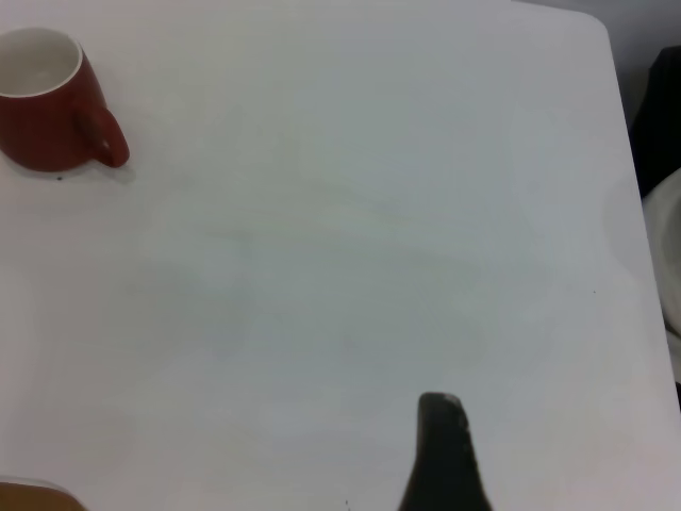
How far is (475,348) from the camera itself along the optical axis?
0.510m

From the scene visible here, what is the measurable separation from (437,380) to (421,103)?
0.290 metres

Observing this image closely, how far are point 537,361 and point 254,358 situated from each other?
0.220 metres

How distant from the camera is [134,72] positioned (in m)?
0.633

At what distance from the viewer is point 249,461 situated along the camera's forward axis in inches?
17.73

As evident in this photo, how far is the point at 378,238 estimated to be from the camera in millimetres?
556

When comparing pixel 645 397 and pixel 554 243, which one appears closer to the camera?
pixel 645 397

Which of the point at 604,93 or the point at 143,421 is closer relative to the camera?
the point at 143,421

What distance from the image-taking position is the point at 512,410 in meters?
0.486

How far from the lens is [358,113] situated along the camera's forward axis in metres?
0.631

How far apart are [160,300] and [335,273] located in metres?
0.142

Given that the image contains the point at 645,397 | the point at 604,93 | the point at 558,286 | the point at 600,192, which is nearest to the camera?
the point at 645,397

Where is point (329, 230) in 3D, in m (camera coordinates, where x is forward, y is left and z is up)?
(0.557, 0.005, 0.026)

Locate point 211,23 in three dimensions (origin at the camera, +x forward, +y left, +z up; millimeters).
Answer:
(679, 128, 247)

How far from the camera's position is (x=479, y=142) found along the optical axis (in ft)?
2.049

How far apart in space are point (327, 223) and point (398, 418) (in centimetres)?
18.0

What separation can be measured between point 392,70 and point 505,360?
32.5 centimetres

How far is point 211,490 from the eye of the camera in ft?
1.438

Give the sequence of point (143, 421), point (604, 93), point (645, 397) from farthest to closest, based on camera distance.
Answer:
point (604, 93)
point (645, 397)
point (143, 421)

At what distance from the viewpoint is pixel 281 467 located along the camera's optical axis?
450mm

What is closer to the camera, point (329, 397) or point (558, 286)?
point (329, 397)

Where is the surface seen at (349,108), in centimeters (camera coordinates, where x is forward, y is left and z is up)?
(63.4, -1.5, 15.0)

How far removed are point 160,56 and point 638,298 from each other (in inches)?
19.59
